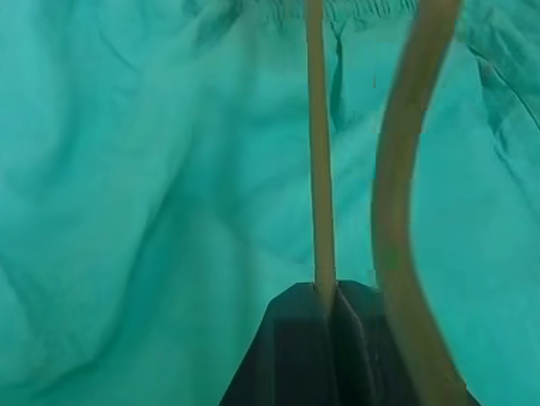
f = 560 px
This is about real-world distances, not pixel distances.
spatial distance pixel (17, 368) to pixel (121, 121):
0.087 m.
distance camera to pixel (121, 121):
0.195 m.
pixel (48, 207) distance to camera:
0.179 m.
estimated depth of pixel (520, 330):
0.175 m.
